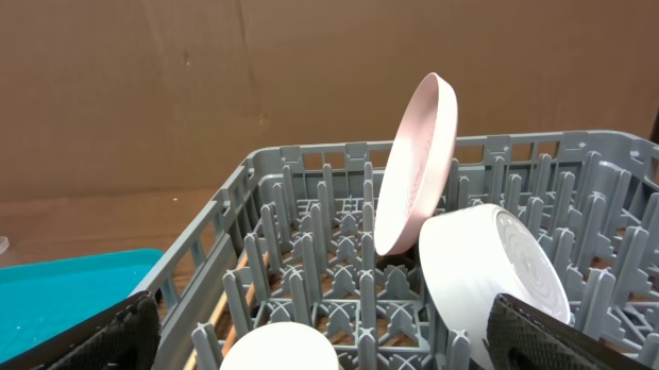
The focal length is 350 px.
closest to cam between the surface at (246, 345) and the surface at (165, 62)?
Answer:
The surface at (246, 345)
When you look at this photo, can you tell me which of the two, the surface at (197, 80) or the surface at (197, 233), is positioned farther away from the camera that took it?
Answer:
The surface at (197, 80)
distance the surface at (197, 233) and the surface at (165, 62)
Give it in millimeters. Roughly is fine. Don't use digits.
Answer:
Three hundred sixty-nine millimetres
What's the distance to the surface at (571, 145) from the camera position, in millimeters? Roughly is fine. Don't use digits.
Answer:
Four hundred forty-three millimetres
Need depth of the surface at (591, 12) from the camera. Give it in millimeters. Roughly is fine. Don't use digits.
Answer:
Five hundred millimetres
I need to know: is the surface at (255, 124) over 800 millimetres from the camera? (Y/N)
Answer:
N
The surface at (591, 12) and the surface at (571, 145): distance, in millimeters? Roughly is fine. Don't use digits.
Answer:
Two hundred seventeen millimetres
